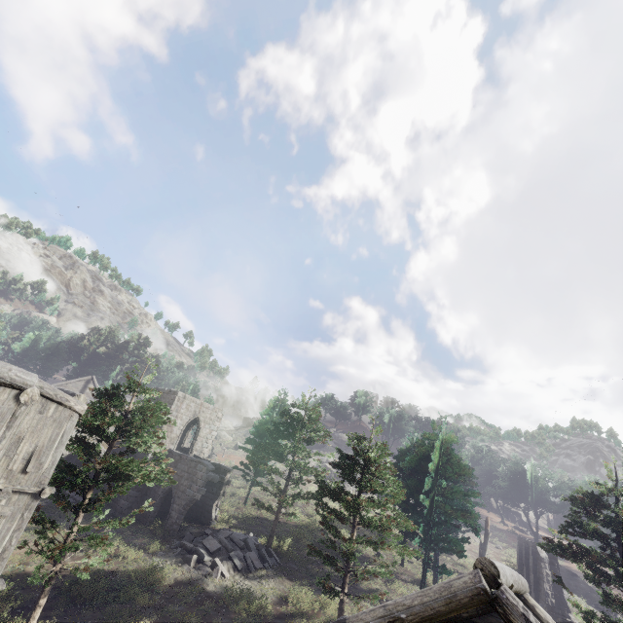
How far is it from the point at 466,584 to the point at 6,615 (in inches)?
692

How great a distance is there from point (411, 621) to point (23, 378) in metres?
10.4

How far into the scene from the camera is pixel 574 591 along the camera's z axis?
3406 centimetres

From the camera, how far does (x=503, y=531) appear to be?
176ft

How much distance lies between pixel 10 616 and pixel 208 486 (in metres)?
14.5

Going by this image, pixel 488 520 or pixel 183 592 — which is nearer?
pixel 183 592

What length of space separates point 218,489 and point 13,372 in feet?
70.7

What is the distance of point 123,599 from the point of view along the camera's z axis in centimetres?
1427

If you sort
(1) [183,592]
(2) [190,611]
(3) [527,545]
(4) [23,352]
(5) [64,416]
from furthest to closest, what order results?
(4) [23,352] > (3) [527,545] > (1) [183,592] > (2) [190,611] > (5) [64,416]

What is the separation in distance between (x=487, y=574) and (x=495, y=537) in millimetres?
55290

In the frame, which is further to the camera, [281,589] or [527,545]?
[527,545]

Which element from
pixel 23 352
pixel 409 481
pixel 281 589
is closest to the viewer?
pixel 281 589

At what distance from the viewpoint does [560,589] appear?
2848 cm

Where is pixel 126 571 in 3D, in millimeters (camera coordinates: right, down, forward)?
(-9804, 13767, 16469)

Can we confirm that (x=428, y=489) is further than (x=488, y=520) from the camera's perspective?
No

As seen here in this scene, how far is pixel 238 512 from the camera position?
28625 millimetres

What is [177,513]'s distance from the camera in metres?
22.2

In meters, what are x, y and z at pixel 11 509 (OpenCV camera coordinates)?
(-9.12, 6.02, 9.46)

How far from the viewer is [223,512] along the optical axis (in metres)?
28.0

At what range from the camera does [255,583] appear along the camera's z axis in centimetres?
1750

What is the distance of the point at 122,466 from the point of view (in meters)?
13.3

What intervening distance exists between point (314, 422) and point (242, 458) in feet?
126

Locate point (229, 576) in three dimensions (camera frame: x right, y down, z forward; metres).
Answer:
(-4.66, 15.02, 17.64)
